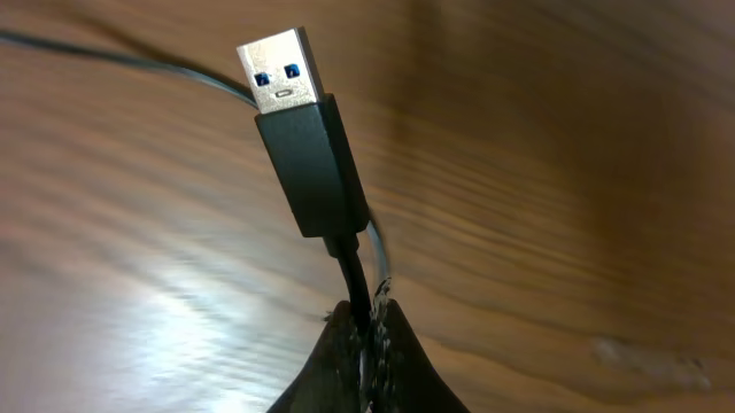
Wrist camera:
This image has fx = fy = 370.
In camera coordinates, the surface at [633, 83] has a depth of 19.3 centimetres.
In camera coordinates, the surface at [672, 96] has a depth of 19.6 centimetres.
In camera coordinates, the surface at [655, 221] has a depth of 20.4 centimetres.
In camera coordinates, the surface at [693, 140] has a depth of 20.0 centimetres.
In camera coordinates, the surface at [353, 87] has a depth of 17.8 centimetres.
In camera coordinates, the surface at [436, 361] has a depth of 20.2 centimetres.
